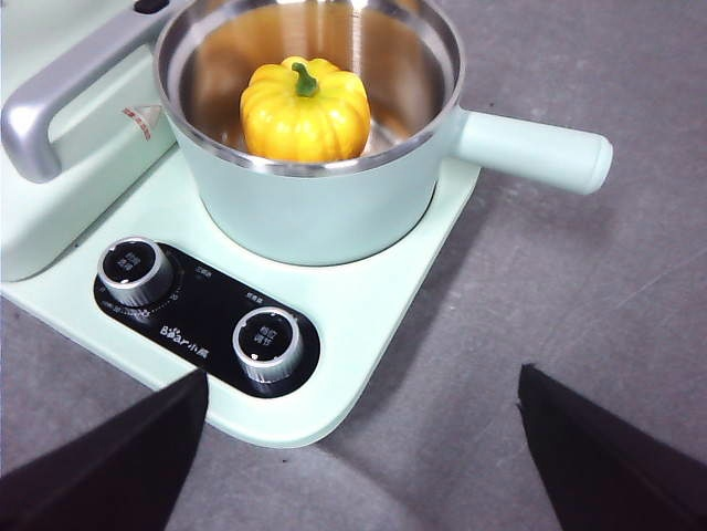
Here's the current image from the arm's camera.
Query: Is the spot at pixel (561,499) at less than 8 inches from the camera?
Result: yes
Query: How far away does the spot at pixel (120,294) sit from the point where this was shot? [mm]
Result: 259 millimeters
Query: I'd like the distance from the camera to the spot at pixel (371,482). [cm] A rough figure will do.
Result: 28 centimeters
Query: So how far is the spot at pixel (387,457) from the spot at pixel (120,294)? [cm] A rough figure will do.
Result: 17 centimeters
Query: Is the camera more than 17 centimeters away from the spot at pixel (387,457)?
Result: yes
